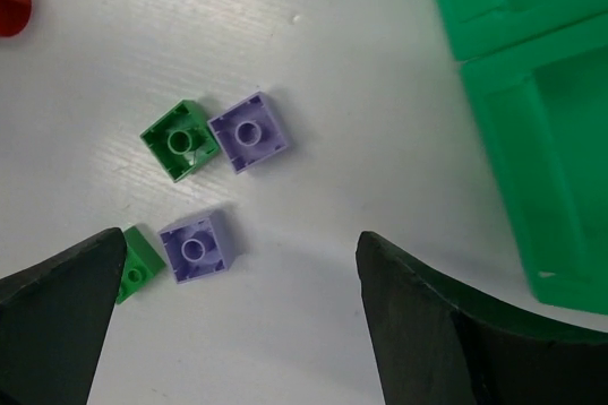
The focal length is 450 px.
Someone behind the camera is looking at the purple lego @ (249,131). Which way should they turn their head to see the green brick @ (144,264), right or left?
Left
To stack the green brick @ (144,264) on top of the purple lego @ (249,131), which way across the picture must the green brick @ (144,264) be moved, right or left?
Right
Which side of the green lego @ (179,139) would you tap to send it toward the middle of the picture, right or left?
Left
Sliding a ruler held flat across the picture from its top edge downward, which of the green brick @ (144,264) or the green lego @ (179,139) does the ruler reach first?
The green lego
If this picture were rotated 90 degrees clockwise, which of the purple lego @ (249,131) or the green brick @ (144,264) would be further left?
The green brick
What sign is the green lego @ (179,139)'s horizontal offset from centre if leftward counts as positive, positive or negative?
Positive
